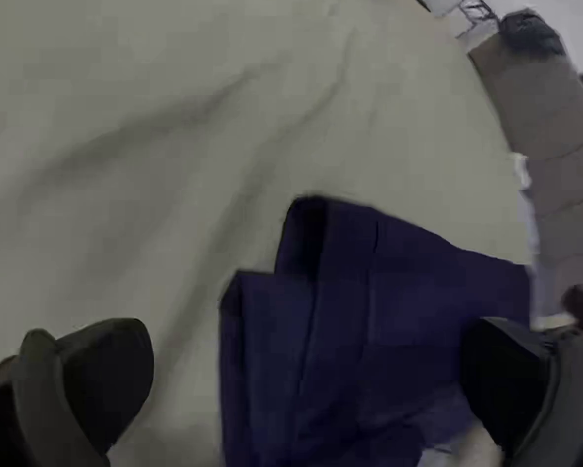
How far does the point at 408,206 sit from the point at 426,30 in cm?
63.8

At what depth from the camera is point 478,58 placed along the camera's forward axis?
0.827 meters

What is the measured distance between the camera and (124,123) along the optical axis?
146 mm

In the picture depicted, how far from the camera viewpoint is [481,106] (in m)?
0.670

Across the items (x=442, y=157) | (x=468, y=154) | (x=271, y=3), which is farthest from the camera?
(x=468, y=154)

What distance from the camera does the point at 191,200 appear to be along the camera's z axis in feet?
0.536

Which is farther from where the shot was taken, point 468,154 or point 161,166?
point 468,154

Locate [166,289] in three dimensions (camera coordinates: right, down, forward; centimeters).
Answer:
(-6.9, 3.2, 14.5)

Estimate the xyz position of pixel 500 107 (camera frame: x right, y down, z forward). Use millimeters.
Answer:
(772, -438, 771)

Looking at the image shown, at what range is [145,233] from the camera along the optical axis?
14.5 centimetres

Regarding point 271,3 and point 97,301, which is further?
point 271,3

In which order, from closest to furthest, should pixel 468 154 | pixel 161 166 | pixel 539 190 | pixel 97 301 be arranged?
pixel 97 301 → pixel 161 166 → pixel 468 154 → pixel 539 190

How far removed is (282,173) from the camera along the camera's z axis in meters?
0.205

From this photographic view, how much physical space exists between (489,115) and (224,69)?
89.4 cm

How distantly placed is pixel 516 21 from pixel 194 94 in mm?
1162

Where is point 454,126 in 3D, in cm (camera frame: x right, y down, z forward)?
(31.3, -19.7, 45.0)

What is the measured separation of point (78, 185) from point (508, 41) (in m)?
1.285

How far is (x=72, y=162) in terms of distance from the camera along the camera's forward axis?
12.6 centimetres

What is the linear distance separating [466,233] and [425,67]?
34.4 cm

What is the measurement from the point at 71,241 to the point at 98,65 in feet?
0.393

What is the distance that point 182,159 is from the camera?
0.540 feet

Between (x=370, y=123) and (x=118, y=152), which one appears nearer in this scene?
(x=118, y=152)

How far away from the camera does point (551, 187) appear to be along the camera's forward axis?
0.625 meters
